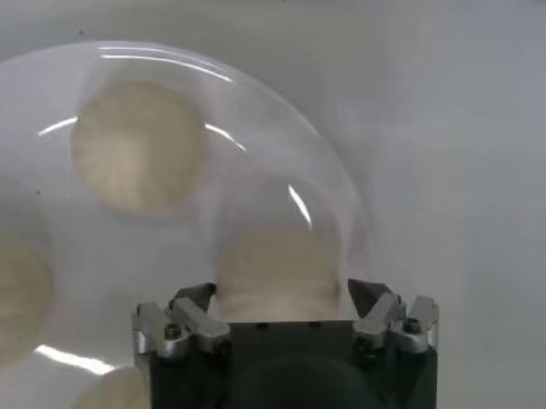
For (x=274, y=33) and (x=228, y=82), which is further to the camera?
(x=274, y=33)

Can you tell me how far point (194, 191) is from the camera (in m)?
0.252

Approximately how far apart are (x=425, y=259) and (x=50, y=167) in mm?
270

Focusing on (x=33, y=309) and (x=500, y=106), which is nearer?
(x=33, y=309)

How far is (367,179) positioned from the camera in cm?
27.7

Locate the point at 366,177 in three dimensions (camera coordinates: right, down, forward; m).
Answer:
(0.070, -0.020, 0.277)

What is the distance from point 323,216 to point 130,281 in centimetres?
13.7

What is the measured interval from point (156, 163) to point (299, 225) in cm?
10.5

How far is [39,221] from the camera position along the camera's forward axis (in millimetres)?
232

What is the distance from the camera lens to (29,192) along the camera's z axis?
231 millimetres

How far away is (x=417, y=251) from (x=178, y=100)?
0.205 m

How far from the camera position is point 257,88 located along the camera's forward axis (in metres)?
0.251

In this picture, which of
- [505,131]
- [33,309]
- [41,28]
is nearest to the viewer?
[33,309]

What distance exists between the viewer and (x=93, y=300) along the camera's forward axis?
0.767 feet

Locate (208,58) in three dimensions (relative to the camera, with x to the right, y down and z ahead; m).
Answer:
(-0.047, -0.107, 0.269)

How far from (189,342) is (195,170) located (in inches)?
5.30

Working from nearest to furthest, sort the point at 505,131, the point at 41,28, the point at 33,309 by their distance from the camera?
the point at 33,309 → the point at 41,28 → the point at 505,131

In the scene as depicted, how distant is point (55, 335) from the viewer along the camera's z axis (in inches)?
8.95

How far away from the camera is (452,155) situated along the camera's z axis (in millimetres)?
291

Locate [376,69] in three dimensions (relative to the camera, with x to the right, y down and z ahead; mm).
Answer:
(82, -107, 290)

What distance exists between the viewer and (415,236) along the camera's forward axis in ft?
0.910

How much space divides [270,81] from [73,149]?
0.474ft
